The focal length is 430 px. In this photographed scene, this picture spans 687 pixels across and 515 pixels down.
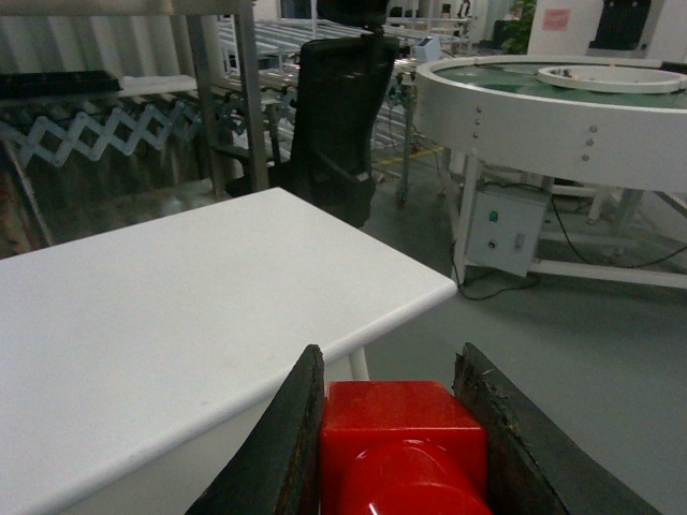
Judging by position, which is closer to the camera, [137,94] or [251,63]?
[251,63]

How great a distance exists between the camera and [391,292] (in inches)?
23.48

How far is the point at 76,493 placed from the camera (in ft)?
1.174

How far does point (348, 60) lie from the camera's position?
130.4cm

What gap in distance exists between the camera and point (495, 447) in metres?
0.076

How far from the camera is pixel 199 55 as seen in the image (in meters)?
1.393

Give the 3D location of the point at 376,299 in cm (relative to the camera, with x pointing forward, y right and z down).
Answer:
(58.2, 3.6, 4.3)

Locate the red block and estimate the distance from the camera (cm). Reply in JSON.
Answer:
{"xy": [403, 442], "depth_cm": 7.8}

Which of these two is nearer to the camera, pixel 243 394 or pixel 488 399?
pixel 488 399

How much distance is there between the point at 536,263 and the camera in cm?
182.3

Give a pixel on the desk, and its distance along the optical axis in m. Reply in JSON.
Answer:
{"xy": [162, 323], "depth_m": 0.542}

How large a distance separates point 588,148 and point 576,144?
3.8 centimetres

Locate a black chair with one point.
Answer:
(338, 107)

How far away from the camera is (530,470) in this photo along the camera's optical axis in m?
0.065

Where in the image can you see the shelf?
(242, 97)

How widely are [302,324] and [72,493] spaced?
0.900 ft

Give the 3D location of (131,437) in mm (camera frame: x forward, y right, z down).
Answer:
(395, -199, 155)

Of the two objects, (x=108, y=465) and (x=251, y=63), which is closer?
(x=108, y=465)

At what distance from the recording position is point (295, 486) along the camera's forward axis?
0.067m

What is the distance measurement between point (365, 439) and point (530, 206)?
5.495 feet

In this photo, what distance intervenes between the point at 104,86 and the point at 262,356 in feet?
5.154
